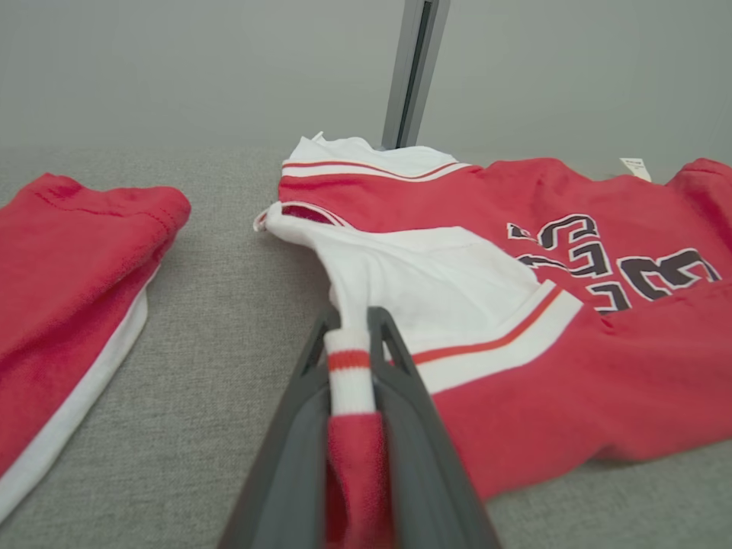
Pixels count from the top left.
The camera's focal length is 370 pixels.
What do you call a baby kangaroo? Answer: A baby kangaroo is called a joey.
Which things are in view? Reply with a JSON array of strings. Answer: ["red and white jersey", "red and white garment", "grey fabric surface", "grey wall or panel", "grey vertical post", "gripper fingers"]
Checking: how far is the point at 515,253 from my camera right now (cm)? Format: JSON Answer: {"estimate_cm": 21.2}
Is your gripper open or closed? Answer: Closed on some fabric
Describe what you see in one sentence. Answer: My gripper is pinching part of a red and white jersey with dark, white-edged lettering on a grey surface, with another red and white garment to the left.
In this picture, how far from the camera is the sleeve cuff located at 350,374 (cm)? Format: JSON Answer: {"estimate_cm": 7.6}
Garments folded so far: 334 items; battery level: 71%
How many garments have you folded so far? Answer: I have folded 334 items so far.
